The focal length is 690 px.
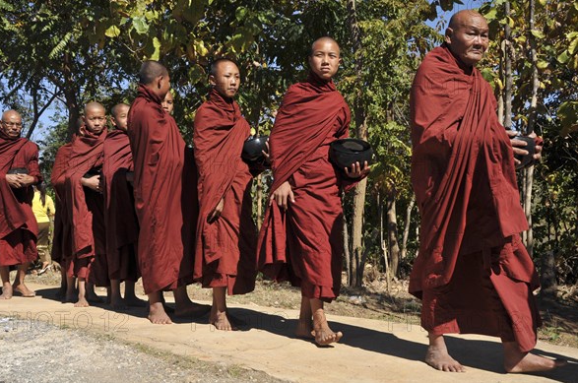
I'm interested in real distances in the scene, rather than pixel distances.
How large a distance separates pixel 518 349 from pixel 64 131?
56.4ft

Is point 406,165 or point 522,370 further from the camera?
point 406,165

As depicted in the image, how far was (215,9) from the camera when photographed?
8.28 meters

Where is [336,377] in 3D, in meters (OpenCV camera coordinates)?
(0.25, 0.98, 3.67)

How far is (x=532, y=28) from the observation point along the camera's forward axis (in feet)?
19.7

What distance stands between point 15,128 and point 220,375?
15.5 ft

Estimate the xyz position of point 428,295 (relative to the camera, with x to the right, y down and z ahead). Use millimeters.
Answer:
(783, 584, 3888)

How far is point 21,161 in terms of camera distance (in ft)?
23.8

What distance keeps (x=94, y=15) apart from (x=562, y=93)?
5.39 metres

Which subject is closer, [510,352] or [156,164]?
[510,352]

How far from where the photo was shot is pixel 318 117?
4687 millimetres

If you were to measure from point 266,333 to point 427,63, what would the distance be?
2.19 metres

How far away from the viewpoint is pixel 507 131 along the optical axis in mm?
3894

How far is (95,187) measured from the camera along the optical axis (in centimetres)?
633

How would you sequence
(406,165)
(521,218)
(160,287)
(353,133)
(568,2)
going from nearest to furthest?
(521,218) < (160,287) < (568,2) < (406,165) < (353,133)

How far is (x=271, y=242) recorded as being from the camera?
4.58 meters

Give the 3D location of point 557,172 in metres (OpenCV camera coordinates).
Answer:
(3.19, -0.22, 8.24)

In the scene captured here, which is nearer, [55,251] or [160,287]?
[160,287]

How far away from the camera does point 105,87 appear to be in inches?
499

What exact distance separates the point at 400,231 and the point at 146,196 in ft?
22.0

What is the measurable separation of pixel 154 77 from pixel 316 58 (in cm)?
149

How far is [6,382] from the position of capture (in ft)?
12.3

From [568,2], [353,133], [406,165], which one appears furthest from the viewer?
[353,133]
